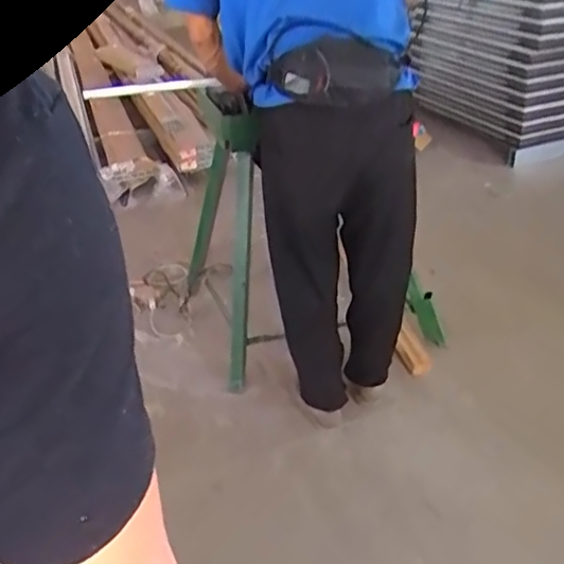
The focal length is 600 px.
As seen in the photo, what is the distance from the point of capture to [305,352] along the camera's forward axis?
160.2cm

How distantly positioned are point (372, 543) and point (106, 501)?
54.92 inches

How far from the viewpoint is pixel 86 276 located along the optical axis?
0.763 feet

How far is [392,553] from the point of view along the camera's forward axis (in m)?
1.503

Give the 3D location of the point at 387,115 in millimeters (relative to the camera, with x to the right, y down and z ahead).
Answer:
(212, -336, 1214)

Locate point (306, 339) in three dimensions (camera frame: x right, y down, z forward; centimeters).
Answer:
(6.6, 15.2, 158.9)

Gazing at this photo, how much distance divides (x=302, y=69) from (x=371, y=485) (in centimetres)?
110.3

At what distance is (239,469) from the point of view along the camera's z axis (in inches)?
70.18

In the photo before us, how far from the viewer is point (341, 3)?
119.6cm

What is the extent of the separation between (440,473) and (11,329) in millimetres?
1663

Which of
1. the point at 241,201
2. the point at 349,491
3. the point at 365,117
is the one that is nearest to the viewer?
the point at 365,117

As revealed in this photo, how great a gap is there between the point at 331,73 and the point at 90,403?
104.8 centimetres

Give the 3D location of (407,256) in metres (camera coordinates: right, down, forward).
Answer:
(0.313, -0.065, 1.501)

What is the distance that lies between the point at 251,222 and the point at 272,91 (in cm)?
64.0

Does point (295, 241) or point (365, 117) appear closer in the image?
point (365, 117)

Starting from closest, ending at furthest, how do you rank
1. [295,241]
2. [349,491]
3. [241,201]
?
1. [295,241]
2. [349,491]
3. [241,201]

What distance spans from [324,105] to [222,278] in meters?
1.024

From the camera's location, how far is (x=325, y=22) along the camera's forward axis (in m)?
1.216

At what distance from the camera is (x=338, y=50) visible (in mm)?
1197

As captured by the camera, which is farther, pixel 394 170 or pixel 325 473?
pixel 325 473

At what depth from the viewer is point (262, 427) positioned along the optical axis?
188.2 cm

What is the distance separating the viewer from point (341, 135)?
4.186 ft

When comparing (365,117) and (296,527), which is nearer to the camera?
(365,117)
